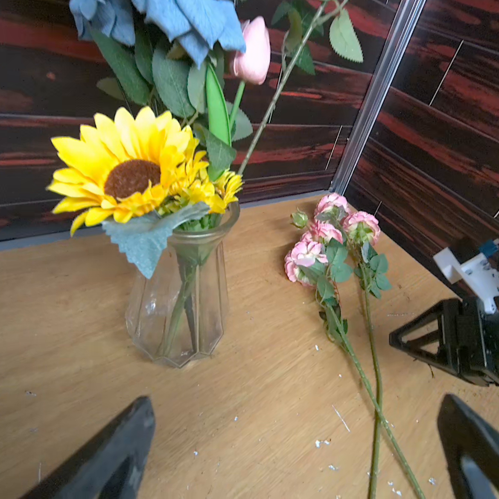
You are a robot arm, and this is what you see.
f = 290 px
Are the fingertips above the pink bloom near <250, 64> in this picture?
No
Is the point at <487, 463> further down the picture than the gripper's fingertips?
Yes
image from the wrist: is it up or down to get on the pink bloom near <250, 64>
Up
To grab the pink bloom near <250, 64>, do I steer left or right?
Left
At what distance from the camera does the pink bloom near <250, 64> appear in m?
Around 0.235 m
